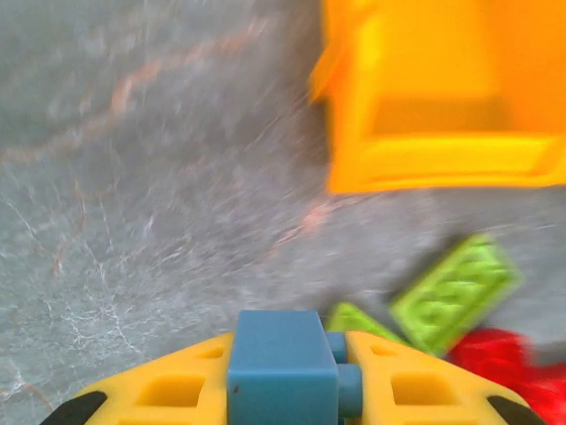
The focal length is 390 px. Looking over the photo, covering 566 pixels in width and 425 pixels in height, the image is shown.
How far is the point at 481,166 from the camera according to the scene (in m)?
0.177

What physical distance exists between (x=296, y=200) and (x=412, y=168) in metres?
0.060

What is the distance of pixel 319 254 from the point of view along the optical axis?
20.1cm

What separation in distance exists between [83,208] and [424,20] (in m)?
0.208

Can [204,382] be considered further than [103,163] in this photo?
No

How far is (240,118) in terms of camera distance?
20.0 centimetres

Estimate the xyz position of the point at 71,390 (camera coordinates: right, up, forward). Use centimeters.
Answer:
(-9.7, -8.2, 18.0)

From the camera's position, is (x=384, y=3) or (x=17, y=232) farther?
(x=384, y=3)

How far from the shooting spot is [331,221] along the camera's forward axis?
0.203m

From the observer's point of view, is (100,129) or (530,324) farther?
(530,324)

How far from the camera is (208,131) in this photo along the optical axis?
7.76 inches

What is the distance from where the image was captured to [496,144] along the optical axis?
17.0 centimetres

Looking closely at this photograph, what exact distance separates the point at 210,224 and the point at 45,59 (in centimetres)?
11.3

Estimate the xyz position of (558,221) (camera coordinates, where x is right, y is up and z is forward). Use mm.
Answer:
(162, -5, 224)

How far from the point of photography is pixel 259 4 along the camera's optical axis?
206 mm

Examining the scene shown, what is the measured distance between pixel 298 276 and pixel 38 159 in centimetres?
13.7

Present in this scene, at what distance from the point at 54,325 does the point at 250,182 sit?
11.3 centimetres

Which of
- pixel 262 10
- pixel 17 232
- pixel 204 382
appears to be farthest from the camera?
pixel 262 10

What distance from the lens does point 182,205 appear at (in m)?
0.193

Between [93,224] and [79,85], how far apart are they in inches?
2.68

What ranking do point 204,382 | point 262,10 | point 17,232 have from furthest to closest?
point 262,10, point 17,232, point 204,382

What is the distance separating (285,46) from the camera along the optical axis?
0.677ft

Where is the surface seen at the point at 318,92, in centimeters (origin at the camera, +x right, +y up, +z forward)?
(1.8, 6.0, 19.4)
